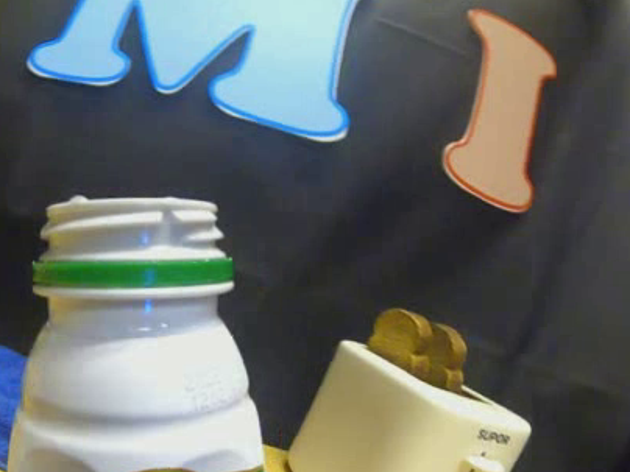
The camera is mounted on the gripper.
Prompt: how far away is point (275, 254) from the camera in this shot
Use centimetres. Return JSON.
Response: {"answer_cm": 53.3}

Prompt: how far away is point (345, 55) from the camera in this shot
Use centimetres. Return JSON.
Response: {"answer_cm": 56.6}

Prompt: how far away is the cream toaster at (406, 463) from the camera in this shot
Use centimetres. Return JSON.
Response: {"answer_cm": 32.1}

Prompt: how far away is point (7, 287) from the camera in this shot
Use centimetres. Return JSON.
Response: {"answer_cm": 46.5}

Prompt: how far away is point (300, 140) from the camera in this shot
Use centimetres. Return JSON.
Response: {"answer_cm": 54.3}

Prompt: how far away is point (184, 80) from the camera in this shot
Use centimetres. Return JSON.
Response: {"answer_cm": 51.4}

